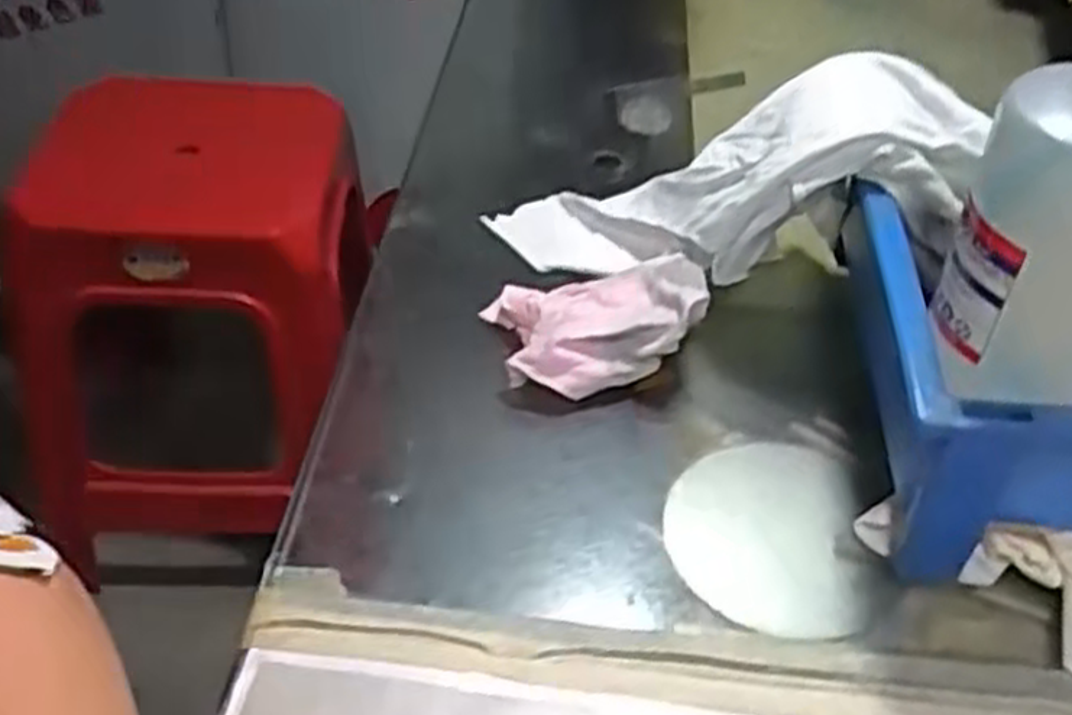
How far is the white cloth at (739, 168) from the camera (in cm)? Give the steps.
Opposite edges: (482, 219), (983, 152)
Actual span ≈ 23.5 cm
Span in the image = √((983 − 482)² + (219 − 152)²) = 505 px
Focal length ≈ 1080 px
Depth = focal length × actual span ÷ span in the image = 1080 × 23.5 ÷ 505 = 50.3 cm
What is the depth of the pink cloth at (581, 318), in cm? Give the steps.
Opposite edges: (479, 317), (705, 274)
Actual span ≈ 10.0 cm
Span in the image = √((705 − 479)² + (317 − 274)²) = 230 px
Depth = focal length × actual span ÷ span in the image = 1080 × 10.0 ÷ 230 = 47.0 cm
